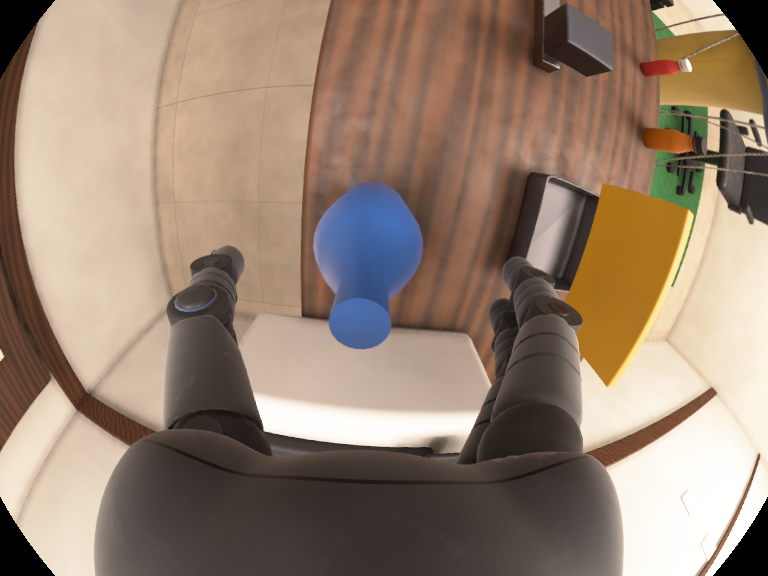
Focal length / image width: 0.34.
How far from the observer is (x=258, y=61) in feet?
2.335

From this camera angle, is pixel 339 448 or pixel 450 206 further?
pixel 450 206

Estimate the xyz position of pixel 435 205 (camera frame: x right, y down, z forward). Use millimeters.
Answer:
(65, -104, 318)

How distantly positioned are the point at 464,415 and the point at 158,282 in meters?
1.562

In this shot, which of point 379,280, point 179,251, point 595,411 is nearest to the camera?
point 379,280

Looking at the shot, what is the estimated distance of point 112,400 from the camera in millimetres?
573

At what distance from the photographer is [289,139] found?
890 mm

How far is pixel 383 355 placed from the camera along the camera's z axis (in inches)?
12.82

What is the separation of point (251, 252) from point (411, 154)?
1.038 meters

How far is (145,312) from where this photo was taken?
3.186 feet

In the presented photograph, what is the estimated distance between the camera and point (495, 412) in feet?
0.187

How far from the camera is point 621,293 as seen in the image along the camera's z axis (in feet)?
0.504

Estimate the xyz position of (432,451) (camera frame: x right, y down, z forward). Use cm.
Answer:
(5.5, 18.7, 25.8)

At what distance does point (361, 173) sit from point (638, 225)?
29.5 centimetres

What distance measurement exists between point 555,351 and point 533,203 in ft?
0.951

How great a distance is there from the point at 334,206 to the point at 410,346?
0.230m

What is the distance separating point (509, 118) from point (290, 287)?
1.125 m

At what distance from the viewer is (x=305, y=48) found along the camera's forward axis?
2.320 ft

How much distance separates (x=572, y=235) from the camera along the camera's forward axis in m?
0.332

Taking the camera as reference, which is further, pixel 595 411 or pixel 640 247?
pixel 595 411

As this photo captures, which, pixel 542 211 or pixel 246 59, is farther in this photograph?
pixel 246 59

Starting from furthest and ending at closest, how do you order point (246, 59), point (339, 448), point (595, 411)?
point (595, 411) → point (246, 59) → point (339, 448)

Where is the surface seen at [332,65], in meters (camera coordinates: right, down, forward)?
(-0.062, -0.267, 0.232)
